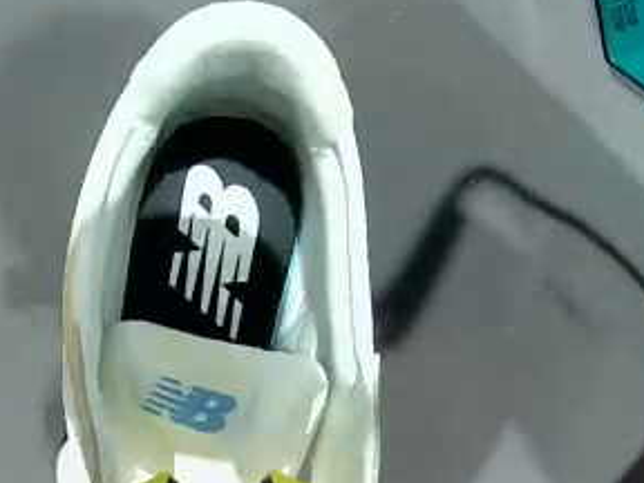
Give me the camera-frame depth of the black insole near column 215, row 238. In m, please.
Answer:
0.163 metres.
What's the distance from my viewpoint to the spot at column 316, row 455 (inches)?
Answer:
4.6 inches.
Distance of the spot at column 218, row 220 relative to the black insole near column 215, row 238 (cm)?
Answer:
0.6 centimetres.
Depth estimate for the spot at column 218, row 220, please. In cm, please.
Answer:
16.3 centimetres.
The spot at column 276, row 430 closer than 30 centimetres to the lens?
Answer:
Yes.
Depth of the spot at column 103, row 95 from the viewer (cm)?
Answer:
19.2 centimetres.
